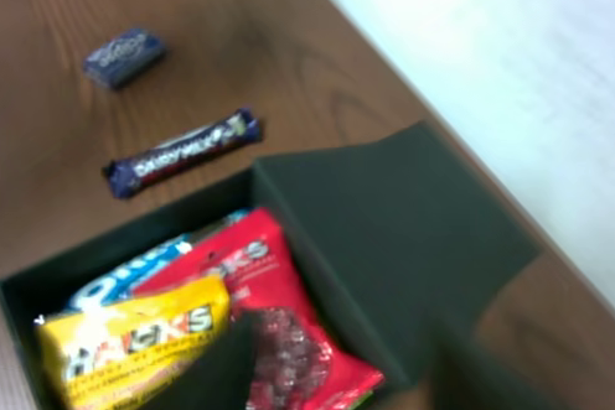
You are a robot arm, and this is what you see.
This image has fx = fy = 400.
If this photo were rotated 180 degrees, would the yellow packet near [119, 347] end up to the left or right of the red packet near [311, 379]?
1: right
2: left
1
Setting something down next to the red packet near [311, 379] but not between the red packet near [311, 379] and the yellow packet near [119, 347], which side of the red packet near [311, 379] should it go, right or left?
1: right
2: left
1
